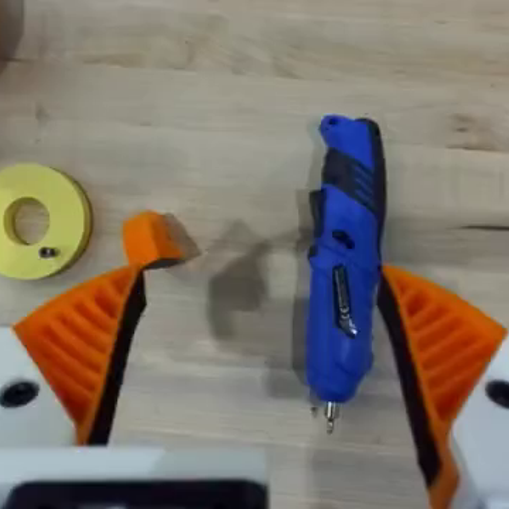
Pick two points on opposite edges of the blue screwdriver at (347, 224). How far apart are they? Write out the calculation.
Real size ≈ 20.1 cm
Opposite edges: (342, 402), (350, 119)
Size in the image = √((350 − 342)² + (402 − 119)²) = 283 px
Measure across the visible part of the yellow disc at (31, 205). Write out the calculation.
Real size ≈ 8.7 cm
Opposite edges: (31, 164), (31, 279)
Size in the image = 279 − 164 = 115 px
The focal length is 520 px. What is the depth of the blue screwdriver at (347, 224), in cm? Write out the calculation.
Distance = focal length × real size ÷ size in the image = 520 × 20.1 ÷ 283 = 36.9 cm
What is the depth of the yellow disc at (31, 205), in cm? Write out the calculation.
Distance = focal length × real size ÷ size in the image = 520 × 8.7 ÷ 115 = 39.3 cm
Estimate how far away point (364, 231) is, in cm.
36.3
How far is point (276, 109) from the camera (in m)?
0.404
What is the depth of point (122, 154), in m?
0.408
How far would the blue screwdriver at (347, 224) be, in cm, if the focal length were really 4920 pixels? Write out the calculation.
Distance = focal length × real size ÷ size in the image = 4920 × 20.1 ÷ 283 = 349.4 cm
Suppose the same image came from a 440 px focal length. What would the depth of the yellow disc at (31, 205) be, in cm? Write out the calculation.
Distance = focal length × real size ÷ size in the image = 440 × 8.7 ÷ 115 = 33.3 cm
